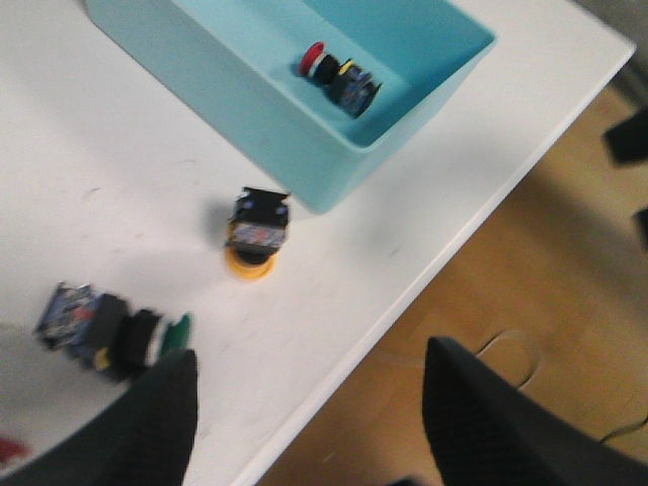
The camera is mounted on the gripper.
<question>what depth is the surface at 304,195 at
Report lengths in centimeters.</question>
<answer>41.7 cm</answer>
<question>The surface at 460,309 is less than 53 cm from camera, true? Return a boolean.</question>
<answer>False</answer>
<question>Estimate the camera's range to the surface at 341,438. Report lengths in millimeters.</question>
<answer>1062 mm</answer>
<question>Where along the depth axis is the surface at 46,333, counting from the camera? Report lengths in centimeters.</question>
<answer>26.4 cm</answer>
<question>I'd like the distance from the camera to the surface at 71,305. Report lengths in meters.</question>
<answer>0.274 m</answer>
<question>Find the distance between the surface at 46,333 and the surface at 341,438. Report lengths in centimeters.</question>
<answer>91.3 cm</answer>
